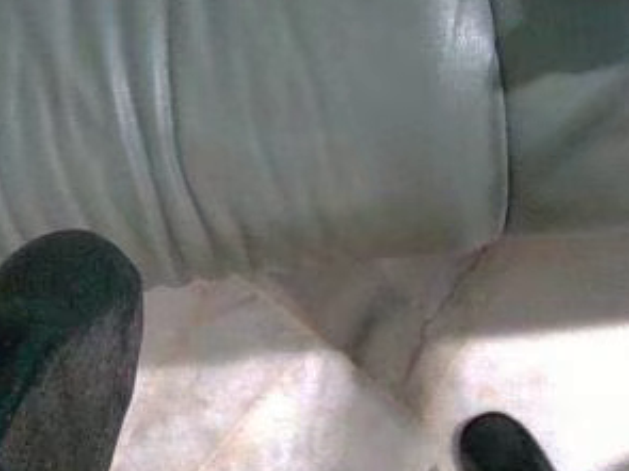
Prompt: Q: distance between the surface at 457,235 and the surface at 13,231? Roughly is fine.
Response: 21 cm

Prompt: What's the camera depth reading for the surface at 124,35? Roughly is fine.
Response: 40 cm

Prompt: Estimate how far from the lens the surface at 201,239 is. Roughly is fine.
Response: 42 cm

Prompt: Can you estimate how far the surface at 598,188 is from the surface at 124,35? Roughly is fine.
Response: 23 cm

